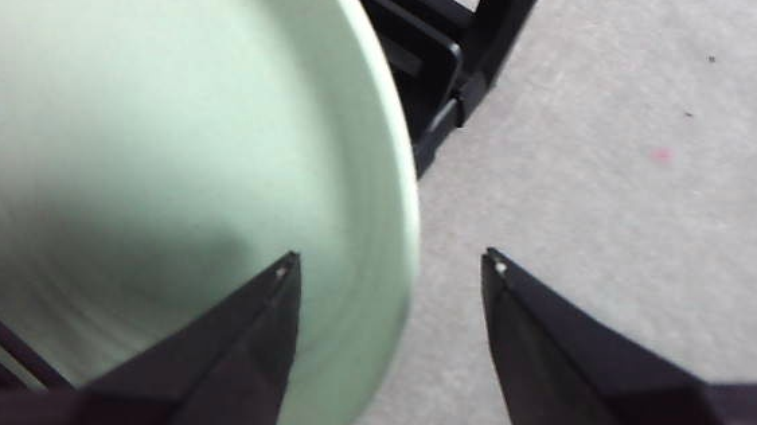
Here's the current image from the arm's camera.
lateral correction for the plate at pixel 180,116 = left 6 centimeters
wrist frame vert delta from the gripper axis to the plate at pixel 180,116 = up 2 centimeters
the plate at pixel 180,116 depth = 16 centimeters
